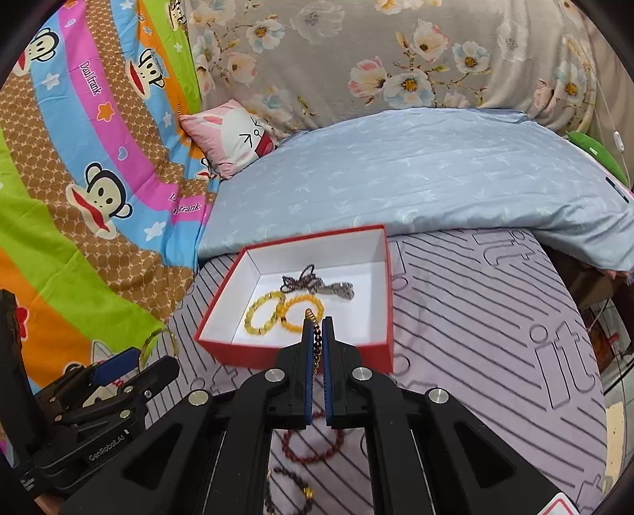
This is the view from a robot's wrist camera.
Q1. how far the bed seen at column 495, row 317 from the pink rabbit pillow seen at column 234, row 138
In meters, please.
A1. Approximately 1.012 meters

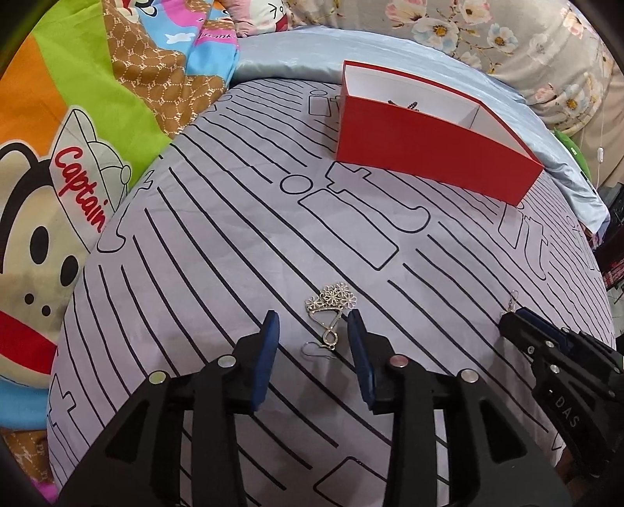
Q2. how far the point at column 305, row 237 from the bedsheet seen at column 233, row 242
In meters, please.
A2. Approximately 0.047 meters

